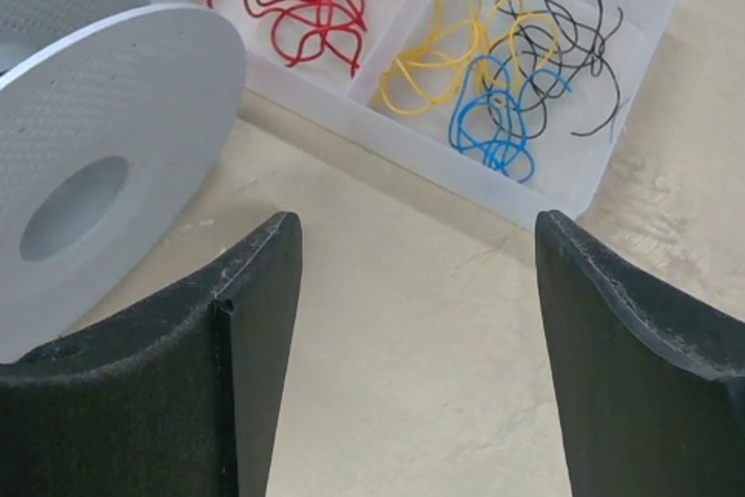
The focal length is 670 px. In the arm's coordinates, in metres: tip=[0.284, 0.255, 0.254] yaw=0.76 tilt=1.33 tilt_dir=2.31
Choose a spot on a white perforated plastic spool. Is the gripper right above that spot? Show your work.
White perforated plastic spool: pixel (37, 195)
Where the gripper would land: (394, 366)
Error right in the picture ≈ -0.130 m
Error up in the picture ≈ 0.037 m
Picture right, in the arm's axes = (cos(yaw), sin(yaw)) = (cos(0.76), sin(0.76)) = (0.725, 0.689)
Picture up, in the arm's axes = (-sin(yaw), cos(yaw)) = (-0.689, 0.725)
Move = error right · picture right + error up · picture up = -0.130 · (0.725, 0.689) + 0.037 · (-0.689, 0.725) = (-0.120, -0.063) m
New position = tip + move = (0.284, 0.255) + (-0.120, -0.063) = (0.164, 0.192) m
Length of the move = √((-0.120)² + (-0.063)²) = 0.136 m
Lined up (within 0.02 m)? 0.136 ≥ 0.02, so no
